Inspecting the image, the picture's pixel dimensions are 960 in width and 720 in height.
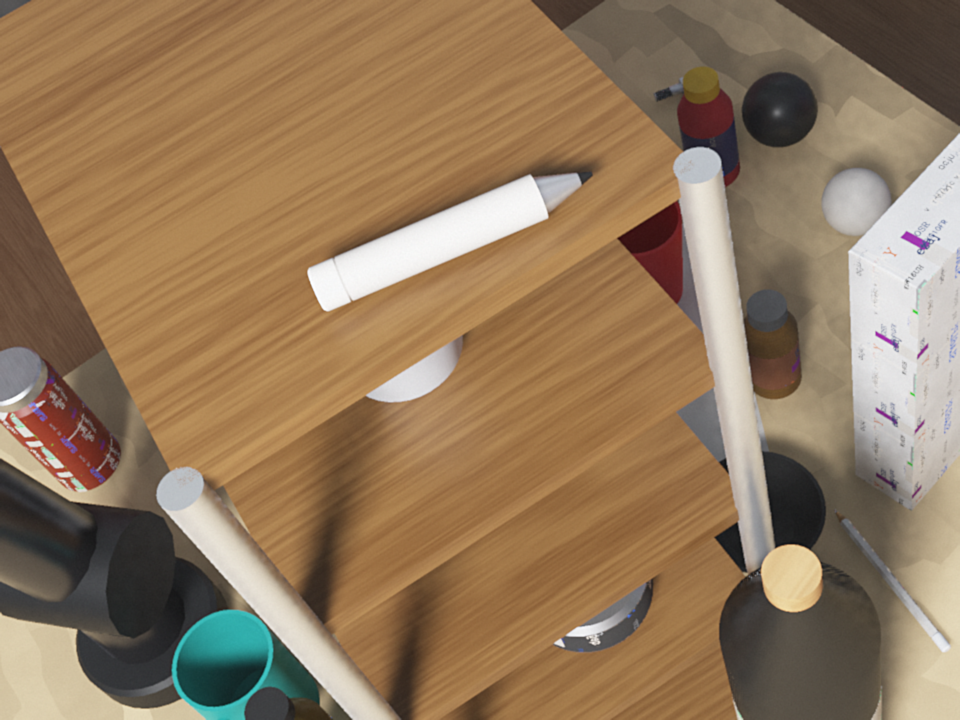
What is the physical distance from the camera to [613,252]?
707mm

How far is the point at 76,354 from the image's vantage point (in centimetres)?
237.6

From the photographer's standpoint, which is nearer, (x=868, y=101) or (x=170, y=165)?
(x=170, y=165)

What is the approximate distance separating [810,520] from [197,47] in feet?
2.008

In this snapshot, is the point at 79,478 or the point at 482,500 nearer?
the point at 482,500

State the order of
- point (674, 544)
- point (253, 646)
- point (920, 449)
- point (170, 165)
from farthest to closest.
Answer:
1. point (253, 646)
2. point (920, 449)
3. point (674, 544)
4. point (170, 165)

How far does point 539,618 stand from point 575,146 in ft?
0.980

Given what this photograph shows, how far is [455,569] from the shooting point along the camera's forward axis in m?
0.789

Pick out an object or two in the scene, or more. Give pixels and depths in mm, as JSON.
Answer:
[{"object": "ball", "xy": [779, 109], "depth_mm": 1224}]

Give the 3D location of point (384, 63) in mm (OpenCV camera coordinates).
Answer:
(-41, -129, 615)

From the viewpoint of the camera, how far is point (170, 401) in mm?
541

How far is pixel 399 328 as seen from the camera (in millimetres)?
534

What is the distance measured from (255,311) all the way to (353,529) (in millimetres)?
142

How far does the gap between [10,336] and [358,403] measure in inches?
74.57

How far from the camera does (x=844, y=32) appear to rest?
2.371m

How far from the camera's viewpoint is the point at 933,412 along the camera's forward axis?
970mm

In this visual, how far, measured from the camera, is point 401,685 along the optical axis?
75.9 centimetres

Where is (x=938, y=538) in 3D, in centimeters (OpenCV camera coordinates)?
(33.7, 13.1, 104.1)
